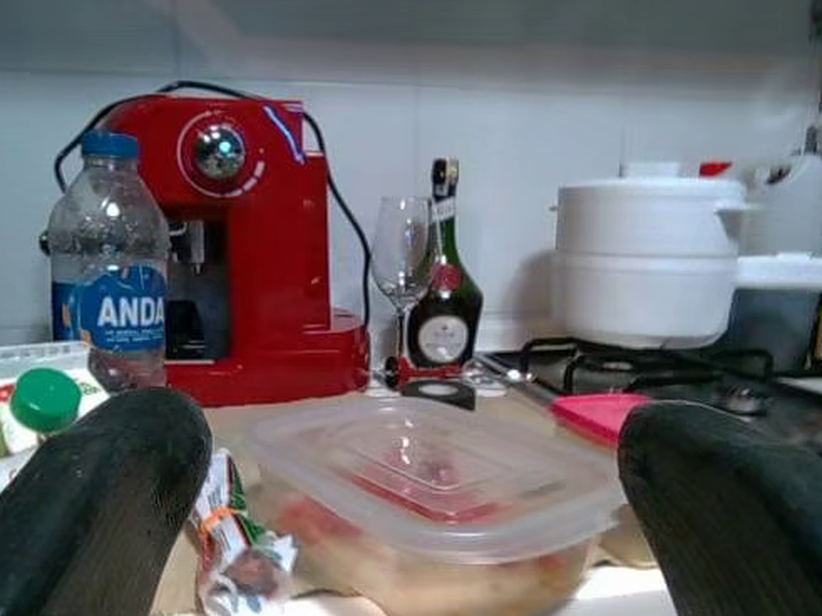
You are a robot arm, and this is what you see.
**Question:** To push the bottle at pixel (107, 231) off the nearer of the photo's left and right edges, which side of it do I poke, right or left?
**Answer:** right

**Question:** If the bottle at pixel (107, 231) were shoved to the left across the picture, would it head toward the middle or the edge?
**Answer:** the edge

